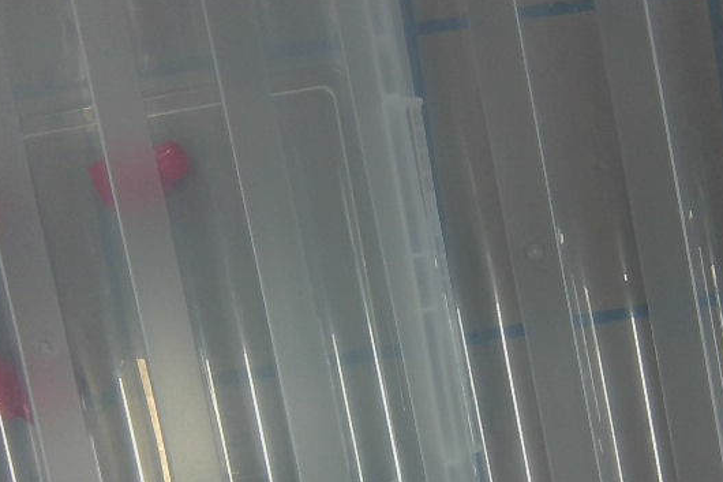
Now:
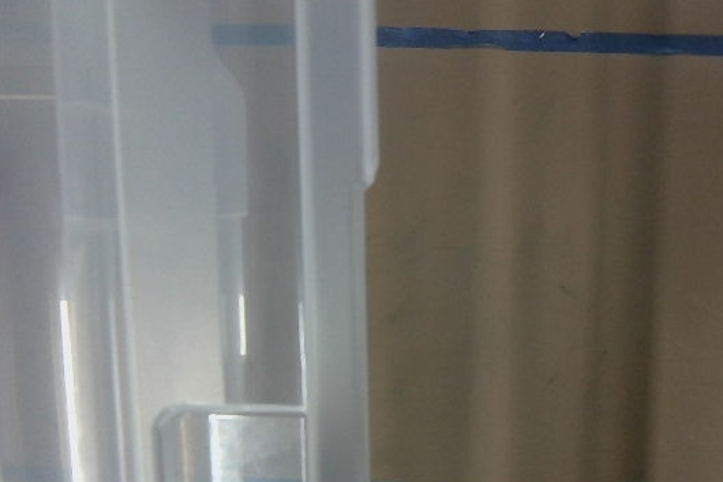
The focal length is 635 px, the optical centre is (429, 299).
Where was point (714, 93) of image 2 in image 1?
[666, 24]
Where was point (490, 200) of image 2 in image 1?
[536, 118]
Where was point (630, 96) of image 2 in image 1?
[614, 34]
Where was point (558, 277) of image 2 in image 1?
[591, 161]
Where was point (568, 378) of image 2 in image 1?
[611, 229]
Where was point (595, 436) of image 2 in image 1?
[637, 266]
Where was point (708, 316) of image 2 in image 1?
[694, 169]
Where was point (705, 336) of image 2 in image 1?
[696, 183]
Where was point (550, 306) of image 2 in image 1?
[590, 182]
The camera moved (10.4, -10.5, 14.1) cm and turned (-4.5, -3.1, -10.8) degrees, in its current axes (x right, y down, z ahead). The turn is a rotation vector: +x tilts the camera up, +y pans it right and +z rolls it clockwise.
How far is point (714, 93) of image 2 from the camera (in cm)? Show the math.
Same point in image 1: (666, 24)
Lens distortion: small
With the camera's turn undone = (666, 24) rotated by (4.5, 3.1, 10.8) degrees = (771, 12)
Disparity in y = 12 - 93 = -81 px
Pixels from centre = 12 - 299 = -287 px
Depth = (focal length * move down - pixels from centre * move ahead) / disparity = (635 * (-10.5) - (-287) * 14.1) / (-81) = (-6667.5 - (-4046.7)) / (-81) = -2620.8 / (-81) = 32.4 cm
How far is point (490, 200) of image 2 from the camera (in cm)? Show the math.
Same point in image 1: (536, 118)
Lens distortion: small
With the camera's turn undone = (536, 118) rotated by (4.5, 3.1, 10.8) degrees = (613, 88)
Disparity in x = 613 - 490 = 123 px
Pixels from centre = 613 - 429 = 184 px
Depth = (focal length * move right - pixels from centre * move ahead) / disparity = (635 * 10.4 - 184 * 14.1) / 123 = (6604 - 2594.4) / 123 = 4009.6 / 123 = 32.6 cm
